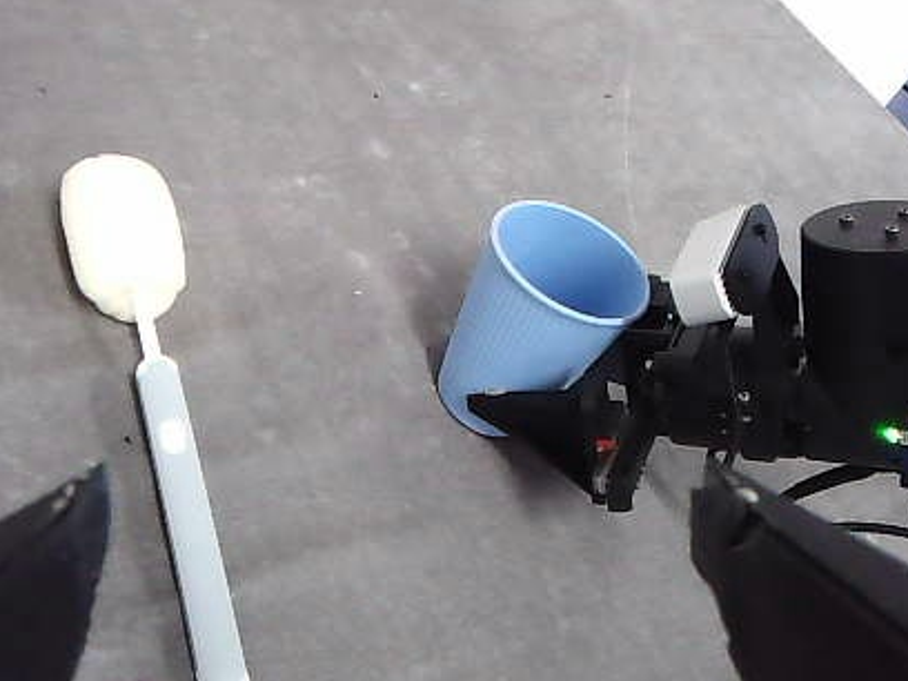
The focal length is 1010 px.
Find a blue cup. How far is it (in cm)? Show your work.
Location: (553, 265)
Edge pixels: (440, 393), (605, 227)
Size in pixels = sqrt((605 - 440)**2 + (393 - 227)**2) = 234 px
Physical size ~ 12.2 cm
Distance from the camera = focal length * physical size / size in pixels = 1010 * 12.2 / 234 = 52.7 cm
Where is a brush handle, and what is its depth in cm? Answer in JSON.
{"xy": [212, 626], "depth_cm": 39.8}
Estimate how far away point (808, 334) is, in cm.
42.1
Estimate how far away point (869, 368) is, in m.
0.406
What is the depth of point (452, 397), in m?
0.531
